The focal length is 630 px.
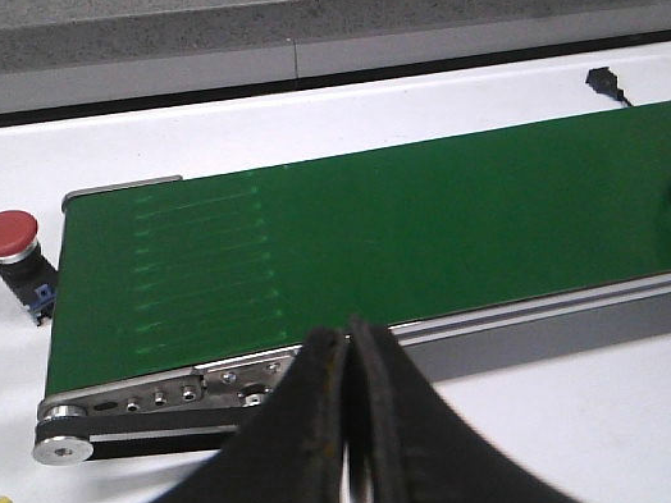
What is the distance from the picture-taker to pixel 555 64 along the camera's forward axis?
63.0 cm

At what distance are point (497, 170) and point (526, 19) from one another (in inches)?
10.13

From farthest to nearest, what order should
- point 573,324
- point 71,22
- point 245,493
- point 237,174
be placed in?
point 71,22 → point 237,174 → point 573,324 → point 245,493

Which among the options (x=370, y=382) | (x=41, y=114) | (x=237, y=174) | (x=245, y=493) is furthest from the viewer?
(x=41, y=114)

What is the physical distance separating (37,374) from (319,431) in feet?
1.282

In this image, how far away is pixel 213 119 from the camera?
0.585m

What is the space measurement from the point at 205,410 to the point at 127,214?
147 mm

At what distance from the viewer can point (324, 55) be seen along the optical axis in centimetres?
59.4

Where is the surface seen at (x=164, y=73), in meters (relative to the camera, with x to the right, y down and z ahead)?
(-0.158, -0.165, 0.579)

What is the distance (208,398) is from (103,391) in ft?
0.175

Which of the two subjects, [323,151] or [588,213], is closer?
[588,213]

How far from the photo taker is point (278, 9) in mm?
544

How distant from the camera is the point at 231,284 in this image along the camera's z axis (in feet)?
1.219

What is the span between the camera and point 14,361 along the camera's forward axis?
16.62 inches

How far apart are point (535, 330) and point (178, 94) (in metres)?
0.402

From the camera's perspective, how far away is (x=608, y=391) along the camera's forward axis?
39.5 cm

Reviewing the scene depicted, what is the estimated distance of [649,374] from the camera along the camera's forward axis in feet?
1.319

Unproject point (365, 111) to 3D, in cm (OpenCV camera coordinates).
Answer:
(2.8, -13.2, 58.8)

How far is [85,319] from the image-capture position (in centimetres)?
35.8

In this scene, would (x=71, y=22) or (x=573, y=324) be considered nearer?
(x=573, y=324)

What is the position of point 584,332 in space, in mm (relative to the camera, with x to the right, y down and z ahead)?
(156, 50, 395)

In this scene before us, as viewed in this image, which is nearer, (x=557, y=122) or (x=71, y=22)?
(x=557, y=122)

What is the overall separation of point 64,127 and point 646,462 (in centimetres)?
53.3
